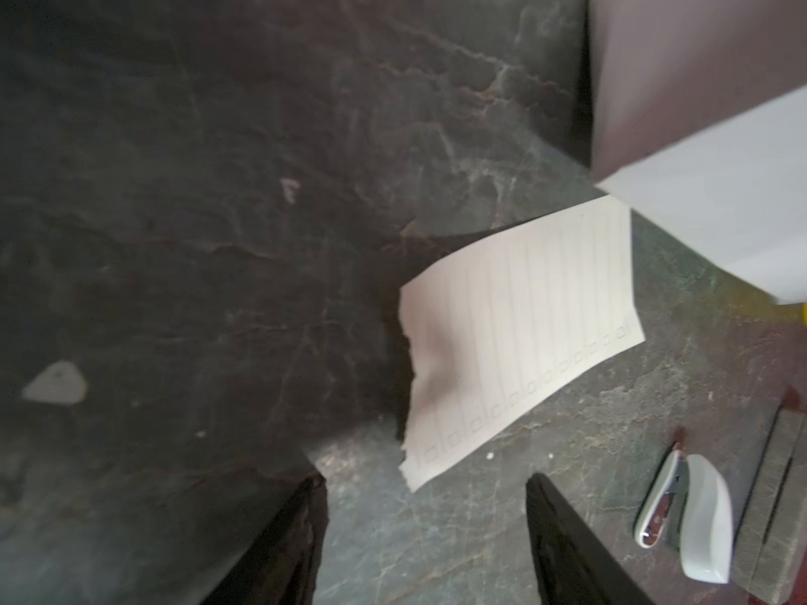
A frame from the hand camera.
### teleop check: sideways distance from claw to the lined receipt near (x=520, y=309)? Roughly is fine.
4 cm right

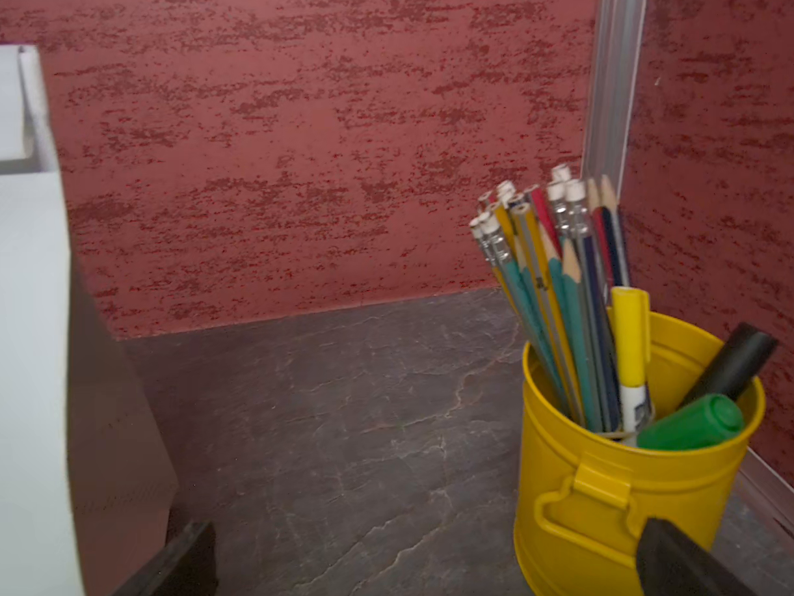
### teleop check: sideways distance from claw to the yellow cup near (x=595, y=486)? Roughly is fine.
6 cm right

